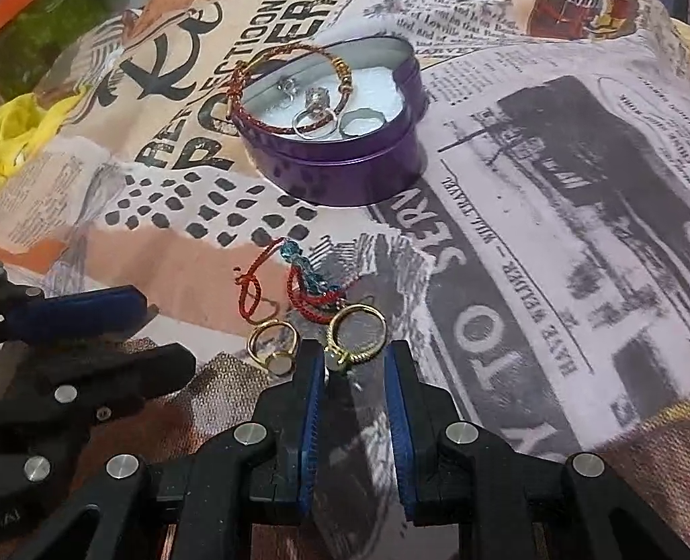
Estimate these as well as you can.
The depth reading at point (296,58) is 20.7 cm.
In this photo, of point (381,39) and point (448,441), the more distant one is point (381,39).
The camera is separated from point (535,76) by 19.7 cm.
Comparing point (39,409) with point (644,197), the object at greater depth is point (644,197).
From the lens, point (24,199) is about 19.1 cm away.
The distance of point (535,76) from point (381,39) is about 9.0 cm.
